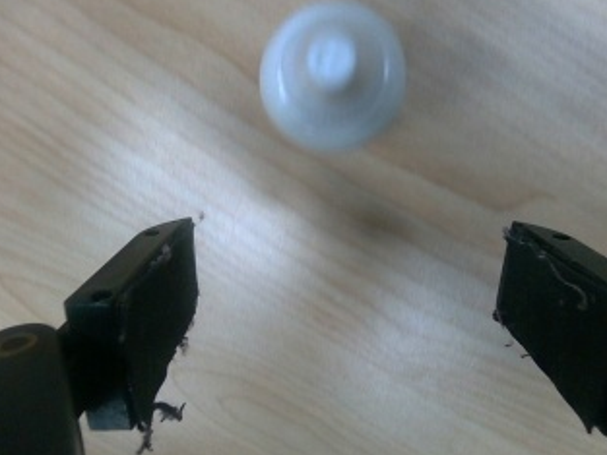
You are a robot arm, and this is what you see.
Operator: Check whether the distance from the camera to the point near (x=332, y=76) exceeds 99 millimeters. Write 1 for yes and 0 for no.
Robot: 1
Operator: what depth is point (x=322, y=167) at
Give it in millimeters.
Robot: Point (x=322, y=167) has a depth from the camera of 142 millimeters.
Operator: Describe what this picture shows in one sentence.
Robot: The black jaws of a gripper are held open over a light wood-look surface, with a round, glossy pale object with a raised knob in its middle near the top of the view.
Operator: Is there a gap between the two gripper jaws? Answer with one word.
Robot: Yes
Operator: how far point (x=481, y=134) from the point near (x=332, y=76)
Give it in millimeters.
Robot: The actual distance between point (x=481, y=134) and the point near (x=332, y=76) is close to 52 millimeters.
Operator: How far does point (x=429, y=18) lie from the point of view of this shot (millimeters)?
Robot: Point (x=429, y=18) has a depth from the camera of 128 millimeters.
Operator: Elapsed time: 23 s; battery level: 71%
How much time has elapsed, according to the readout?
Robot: 23 seconds
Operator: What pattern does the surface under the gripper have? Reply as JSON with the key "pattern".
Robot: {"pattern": "wood grain"}
